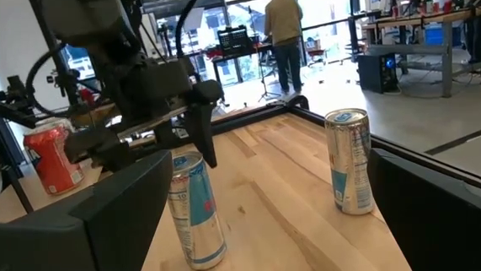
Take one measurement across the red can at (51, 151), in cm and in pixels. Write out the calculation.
Actual size ~ 12.7 cm
Edge pixels: (44, 125), (62, 192)
Size in the image = sqrt((62 - 44)**2 + (192 - 125)**2) = 69 px
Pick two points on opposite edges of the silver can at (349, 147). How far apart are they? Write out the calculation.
Actual size ~ 13.8 cm
Edge pixels: (345, 108), (357, 213)
Size in the image = sqrt((357 - 345)**2 + (213 - 108)**2) = 106 px
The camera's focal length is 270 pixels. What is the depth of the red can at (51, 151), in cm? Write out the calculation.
Distance from the camera = focal length * actual size / size in the image = 270 * 12.7 / 69 = 49.7 cm
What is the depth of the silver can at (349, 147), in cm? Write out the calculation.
Distance from the camera = focal length * actual size / size in the image = 270 * 13.8 / 106 = 35.2 cm
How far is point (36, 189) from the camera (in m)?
0.544
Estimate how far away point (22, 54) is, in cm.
315.3
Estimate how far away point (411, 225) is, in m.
0.082
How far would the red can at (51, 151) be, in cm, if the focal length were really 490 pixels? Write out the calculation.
Distance from the camera = focal length * actual size / size in the image = 490 * 12.7 / 69 = 90.2 cm
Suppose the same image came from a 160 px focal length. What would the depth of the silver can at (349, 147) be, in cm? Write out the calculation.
Distance from the camera = focal length * actual size / size in the image = 160 * 13.8 / 106 = 20.8 cm
